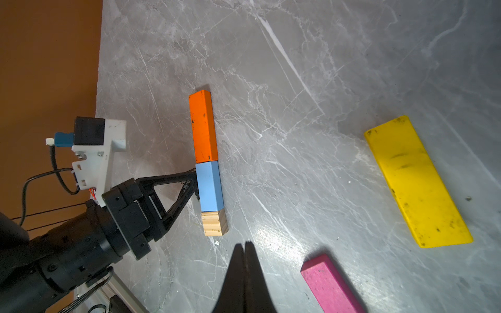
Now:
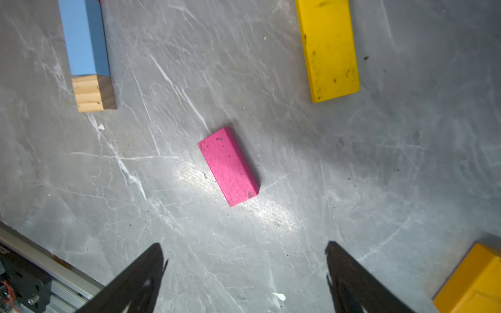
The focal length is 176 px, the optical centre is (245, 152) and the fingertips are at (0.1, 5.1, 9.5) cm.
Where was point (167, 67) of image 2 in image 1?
[266, 202]
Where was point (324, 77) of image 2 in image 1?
[425, 225]
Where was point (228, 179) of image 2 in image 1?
[335, 310]
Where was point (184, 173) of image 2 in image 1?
[287, 291]
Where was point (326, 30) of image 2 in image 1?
[415, 186]
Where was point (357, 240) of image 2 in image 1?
out of view
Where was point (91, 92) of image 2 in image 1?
[214, 223]
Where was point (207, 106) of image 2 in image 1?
[302, 234]
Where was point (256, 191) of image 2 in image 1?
out of view
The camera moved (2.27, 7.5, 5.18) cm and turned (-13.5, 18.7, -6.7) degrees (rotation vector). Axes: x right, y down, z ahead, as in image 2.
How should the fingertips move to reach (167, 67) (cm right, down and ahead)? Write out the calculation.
Same point in image 1: (266, 202)
Lens distortion: small, but non-square pixels can throw off triangulation
Depth by eye ≈ 15.8 cm
Right of the camera ≈ -7.0 cm
Down from the camera ≈ -7.2 cm
From the fingertips = (right, down, depth) − fingertips = (-7.0, -7.2, 15.8) − (0.1, 5.1, 9.5) = (-7.1, -12.3, 6.3) cm
Would the fingertips close on that exact spot? no
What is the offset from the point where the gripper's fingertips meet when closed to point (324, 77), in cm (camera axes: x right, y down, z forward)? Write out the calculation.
Same point in image 1: (425, 225)
Lens distortion: small, but non-square pixels can throw off triangulation
Depth by eye ≈ 12.0 cm
Right of the camera ≈ 5.5 cm
Down from the camera ≈ -4.8 cm
From the fingertips = (right, down, depth) − fingertips = (5.5, -4.8, 12.0) − (0.1, 5.1, 9.5) = (5.4, -9.9, 2.5) cm
Would the fingertips close on that exact spot? no
